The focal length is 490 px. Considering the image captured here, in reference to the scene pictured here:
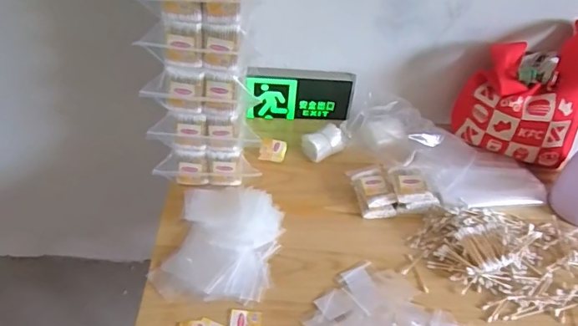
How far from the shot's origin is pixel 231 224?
2.483 feet

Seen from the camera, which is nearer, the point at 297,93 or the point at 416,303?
the point at 416,303

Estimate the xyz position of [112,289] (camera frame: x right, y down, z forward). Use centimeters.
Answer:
(-46.6, 33.4, 128.6)

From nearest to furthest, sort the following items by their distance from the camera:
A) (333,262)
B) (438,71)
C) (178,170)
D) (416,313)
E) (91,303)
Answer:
(416,313)
(333,262)
(178,170)
(438,71)
(91,303)

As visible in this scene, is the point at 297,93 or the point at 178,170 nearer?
the point at 178,170

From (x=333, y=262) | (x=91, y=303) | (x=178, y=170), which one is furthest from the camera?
(x=91, y=303)

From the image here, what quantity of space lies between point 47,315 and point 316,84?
911mm

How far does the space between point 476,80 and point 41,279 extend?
3.847 feet

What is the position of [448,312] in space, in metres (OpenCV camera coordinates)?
(0.228, 0.214, 0.699)

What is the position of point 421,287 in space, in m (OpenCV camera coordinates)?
(0.198, 0.186, 0.732)

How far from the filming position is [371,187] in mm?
837

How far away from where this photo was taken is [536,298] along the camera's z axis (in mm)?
716

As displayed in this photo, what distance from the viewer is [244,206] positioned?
2.542 feet

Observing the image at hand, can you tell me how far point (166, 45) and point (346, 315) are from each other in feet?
1.539

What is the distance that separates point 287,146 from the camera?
37.86 inches

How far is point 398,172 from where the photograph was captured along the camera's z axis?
85.3 centimetres

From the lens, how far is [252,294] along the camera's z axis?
0.706m

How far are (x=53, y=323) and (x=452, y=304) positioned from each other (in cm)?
101.7

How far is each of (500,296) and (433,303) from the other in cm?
10.4

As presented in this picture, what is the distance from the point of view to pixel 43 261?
1315 millimetres

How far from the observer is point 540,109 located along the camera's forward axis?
0.874m

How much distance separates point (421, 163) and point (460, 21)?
29.2cm

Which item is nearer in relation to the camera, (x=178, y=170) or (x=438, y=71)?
(x=178, y=170)
